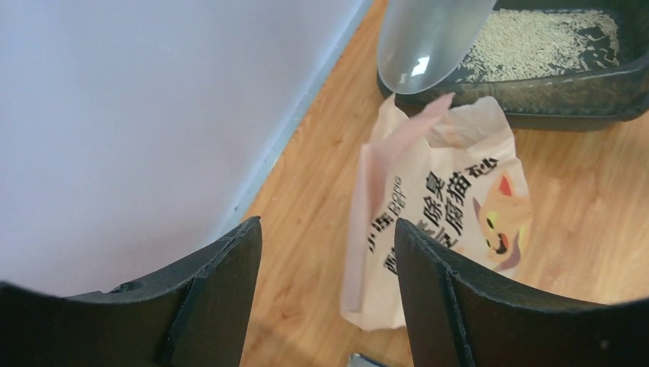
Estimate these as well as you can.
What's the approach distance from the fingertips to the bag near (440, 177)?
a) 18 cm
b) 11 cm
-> b) 11 cm
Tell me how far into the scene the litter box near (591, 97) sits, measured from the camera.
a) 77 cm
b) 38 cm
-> b) 38 cm
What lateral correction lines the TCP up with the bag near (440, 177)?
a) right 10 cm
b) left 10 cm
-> a) right 10 cm
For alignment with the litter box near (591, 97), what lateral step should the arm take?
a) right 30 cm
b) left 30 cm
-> a) right 30 cm
